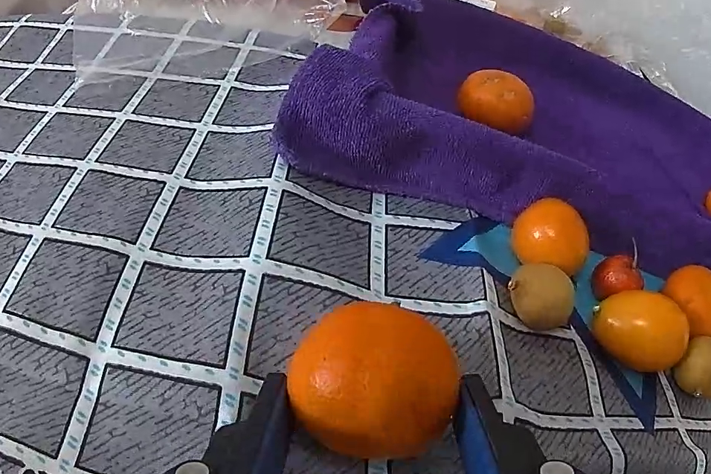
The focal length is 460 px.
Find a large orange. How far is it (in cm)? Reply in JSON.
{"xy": [374, 372], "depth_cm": 10.1}
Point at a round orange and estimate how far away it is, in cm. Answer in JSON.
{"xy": [705, 298], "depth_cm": 16.0}
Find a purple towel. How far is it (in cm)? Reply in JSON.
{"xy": [366, 117], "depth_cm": 16.6}
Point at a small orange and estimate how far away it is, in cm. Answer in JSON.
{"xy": [548, 231], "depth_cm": 16.5}
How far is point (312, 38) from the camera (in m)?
0.252
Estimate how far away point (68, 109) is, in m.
0.180
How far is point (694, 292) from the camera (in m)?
0.162
